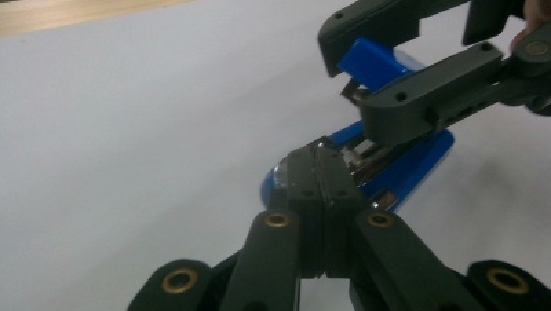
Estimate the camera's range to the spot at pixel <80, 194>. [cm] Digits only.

14.4

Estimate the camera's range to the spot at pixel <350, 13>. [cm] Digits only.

11.2

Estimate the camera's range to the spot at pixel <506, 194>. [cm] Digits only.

18.7

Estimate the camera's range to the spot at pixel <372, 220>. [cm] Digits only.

5.8

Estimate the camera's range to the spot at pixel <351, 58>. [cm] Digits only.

11.5

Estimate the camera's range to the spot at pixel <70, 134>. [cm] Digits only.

16.6

